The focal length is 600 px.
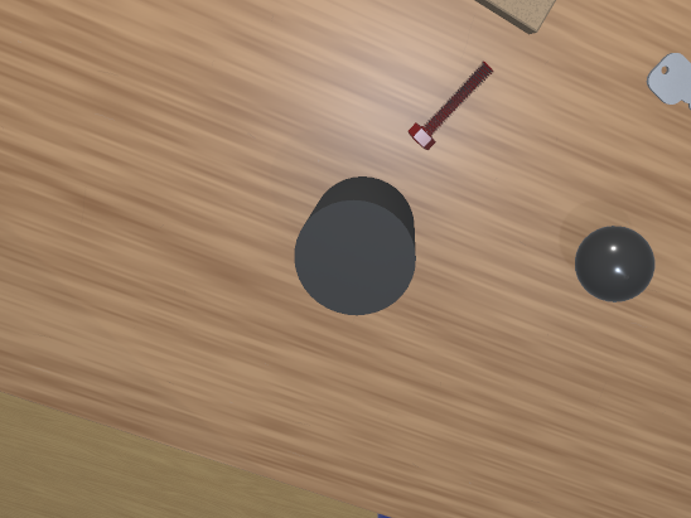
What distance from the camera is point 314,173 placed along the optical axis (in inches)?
12.63

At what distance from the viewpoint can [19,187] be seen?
339 mm

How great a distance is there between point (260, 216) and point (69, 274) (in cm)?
11.2

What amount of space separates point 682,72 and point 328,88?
178 millimetres

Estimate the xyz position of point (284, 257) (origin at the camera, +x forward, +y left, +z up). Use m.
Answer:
(0.337, 0.033, 0.001)

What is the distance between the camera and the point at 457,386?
35.3cm

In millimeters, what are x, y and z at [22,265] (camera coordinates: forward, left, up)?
(354, 175, -3)

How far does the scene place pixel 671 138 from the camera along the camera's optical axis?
29.5cm

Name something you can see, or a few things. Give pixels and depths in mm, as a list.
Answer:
- ball [614, 264]: 281 mm
- bolt [448, 109]: 294 mm
- key [679, 85]: 284 mm
- cylinder [357, 247]: 272 mm

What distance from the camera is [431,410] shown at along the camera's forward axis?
0.36 metres

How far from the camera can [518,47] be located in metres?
0.29

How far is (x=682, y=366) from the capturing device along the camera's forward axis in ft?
1.10

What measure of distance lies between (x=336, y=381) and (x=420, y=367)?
0.05 m

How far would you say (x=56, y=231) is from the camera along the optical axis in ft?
1.13
